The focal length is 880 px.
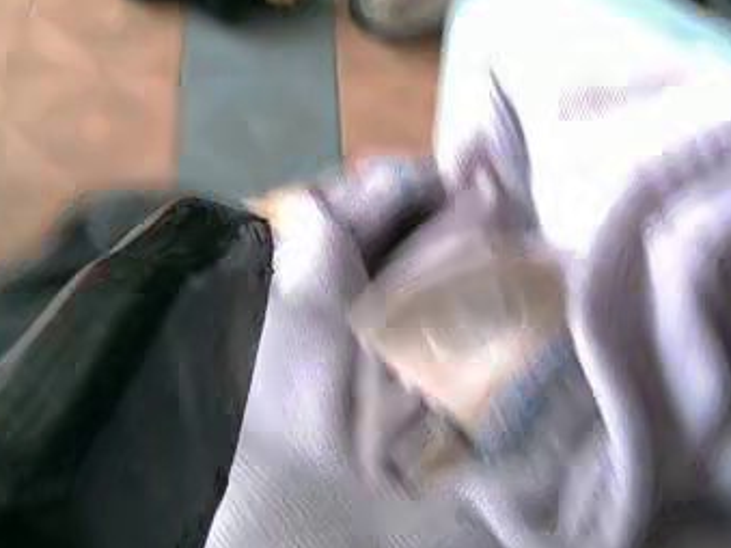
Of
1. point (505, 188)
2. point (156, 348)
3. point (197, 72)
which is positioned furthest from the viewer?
point (197, 72)

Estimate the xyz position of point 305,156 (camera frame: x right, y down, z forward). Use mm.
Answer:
(-62, -122, 922)

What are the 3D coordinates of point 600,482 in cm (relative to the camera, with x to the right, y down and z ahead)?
(3.4, 3.0, 12.8)

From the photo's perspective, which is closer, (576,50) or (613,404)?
(613,404)

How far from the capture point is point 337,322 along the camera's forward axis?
16.4cm

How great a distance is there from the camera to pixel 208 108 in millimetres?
947

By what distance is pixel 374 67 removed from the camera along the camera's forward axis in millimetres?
973

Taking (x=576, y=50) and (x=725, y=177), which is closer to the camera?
(x=725, y=177)

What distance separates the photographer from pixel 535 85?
0.669 ft

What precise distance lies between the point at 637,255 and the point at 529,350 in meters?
0.024

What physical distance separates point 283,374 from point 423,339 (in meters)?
0.025

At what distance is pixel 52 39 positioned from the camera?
0.990 metres

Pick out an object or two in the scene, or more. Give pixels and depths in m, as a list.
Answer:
- crumpled lilac garment [660, 234]: 0.142 m

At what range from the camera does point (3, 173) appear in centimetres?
92.4

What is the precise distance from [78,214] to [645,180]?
0.146m

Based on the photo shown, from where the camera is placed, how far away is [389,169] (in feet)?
0.639

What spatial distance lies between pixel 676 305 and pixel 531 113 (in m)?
0.075

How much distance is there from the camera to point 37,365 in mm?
70
